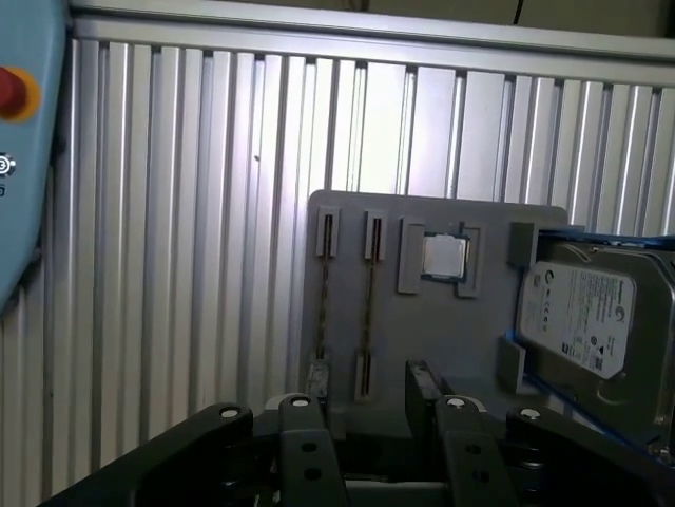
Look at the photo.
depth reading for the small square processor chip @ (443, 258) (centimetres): 32.1
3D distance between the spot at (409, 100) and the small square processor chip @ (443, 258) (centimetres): 12.6
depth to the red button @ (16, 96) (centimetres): 27.5
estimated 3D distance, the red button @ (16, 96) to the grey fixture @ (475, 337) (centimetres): 37.3
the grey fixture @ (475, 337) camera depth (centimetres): 33.6
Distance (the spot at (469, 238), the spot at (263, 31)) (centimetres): 22.7
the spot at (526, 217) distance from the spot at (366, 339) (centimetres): 15.9
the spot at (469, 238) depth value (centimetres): 31.8
